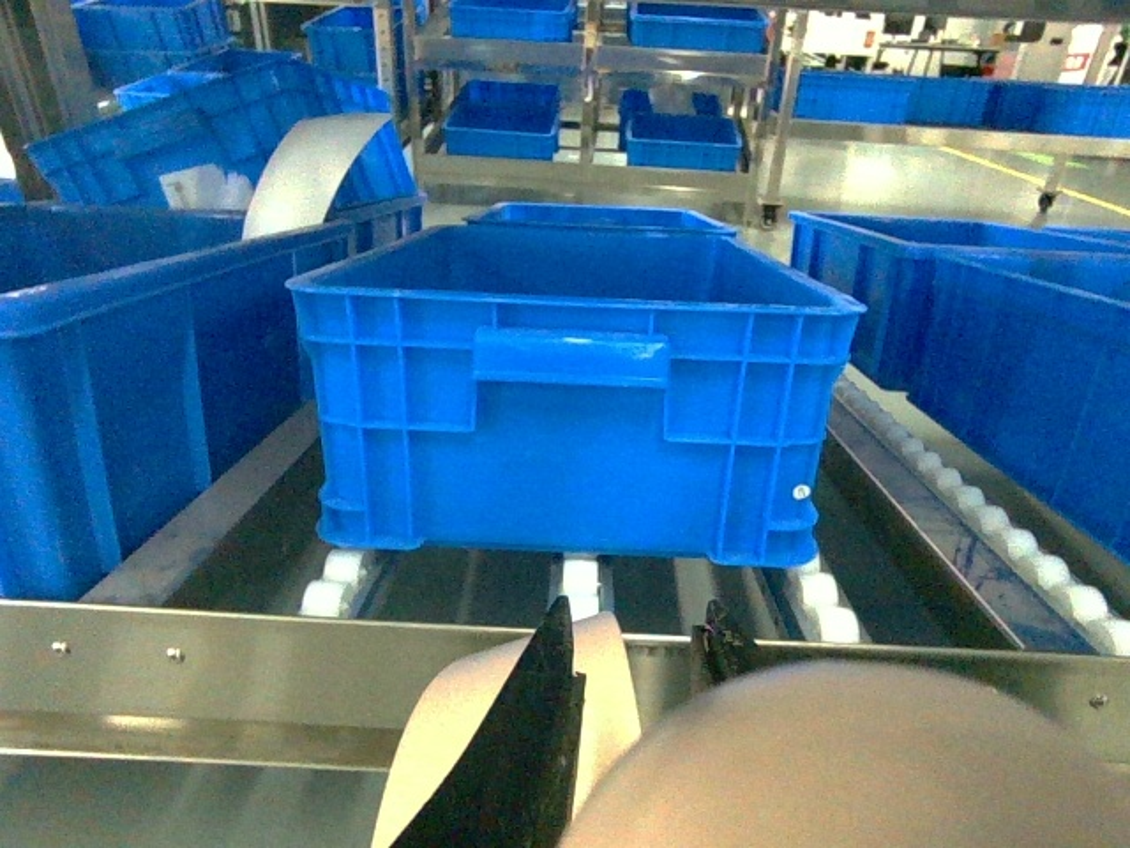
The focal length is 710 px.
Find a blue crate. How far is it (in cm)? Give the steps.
Pixel: (535, 387)
Edge pixels: (314, 381), (829, 404)
Size in the image = sqrt((829 - 314)^2 + (404 - 381)^2) = 516 px
Real size ≈ 29.1 cm
Distance = focal length * real size / size in the image = 710 * 29.1 / 516 = 40.0 cm
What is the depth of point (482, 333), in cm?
37.1
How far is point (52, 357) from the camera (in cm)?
33.4
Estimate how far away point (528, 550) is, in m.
0.441
